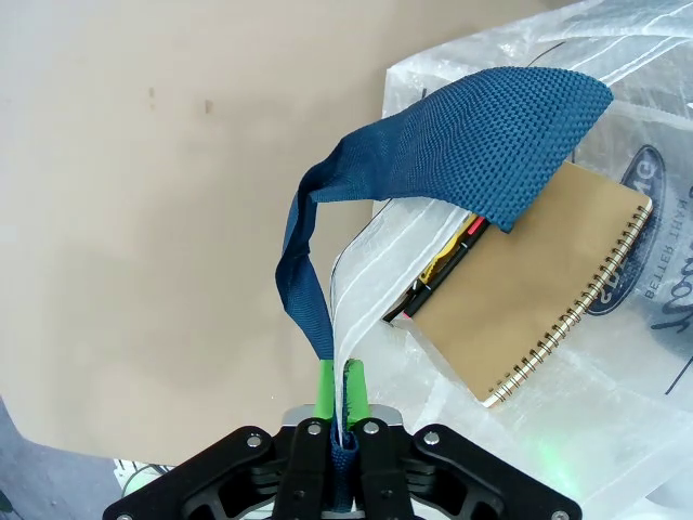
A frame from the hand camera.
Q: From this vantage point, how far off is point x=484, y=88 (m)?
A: 0.099
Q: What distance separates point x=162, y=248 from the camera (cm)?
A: 25.6
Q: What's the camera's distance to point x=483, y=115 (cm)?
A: 9.8
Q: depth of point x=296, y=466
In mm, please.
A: 82
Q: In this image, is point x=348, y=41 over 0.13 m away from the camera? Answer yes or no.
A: Yes.
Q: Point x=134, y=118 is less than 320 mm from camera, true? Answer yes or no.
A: Yes.
